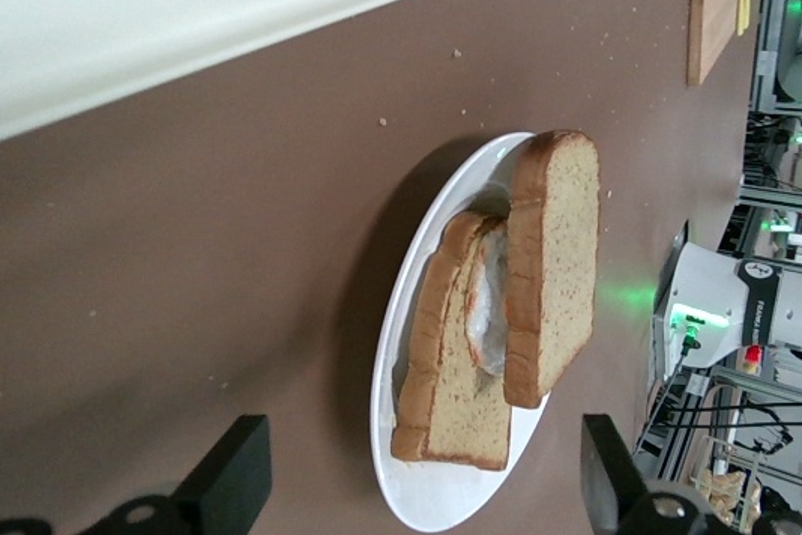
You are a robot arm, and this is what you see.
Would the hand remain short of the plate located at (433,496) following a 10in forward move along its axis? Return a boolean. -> false
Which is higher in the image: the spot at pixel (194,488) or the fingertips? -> the fingertips
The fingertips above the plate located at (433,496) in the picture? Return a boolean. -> true
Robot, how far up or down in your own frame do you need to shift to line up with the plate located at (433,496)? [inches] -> 4.3in down
